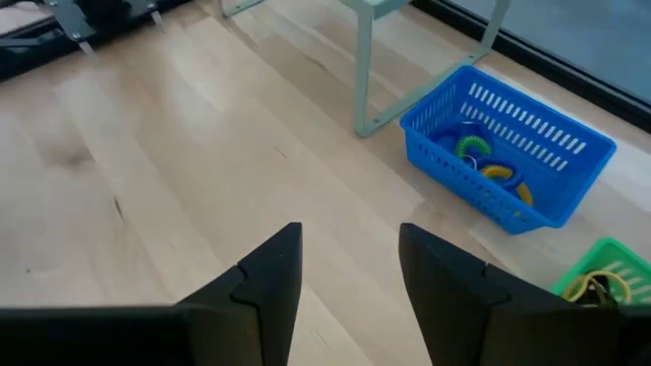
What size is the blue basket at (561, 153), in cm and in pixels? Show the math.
Physical size ≈ 15.3 cm
Edge pixels: (429, 94), (579, 200)
Apparent size = sqrt((579 - 429)^2 + (200 - 94)^2) = 184 px
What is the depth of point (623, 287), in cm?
22.7
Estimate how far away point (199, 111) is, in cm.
39.9
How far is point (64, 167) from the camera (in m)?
0.36
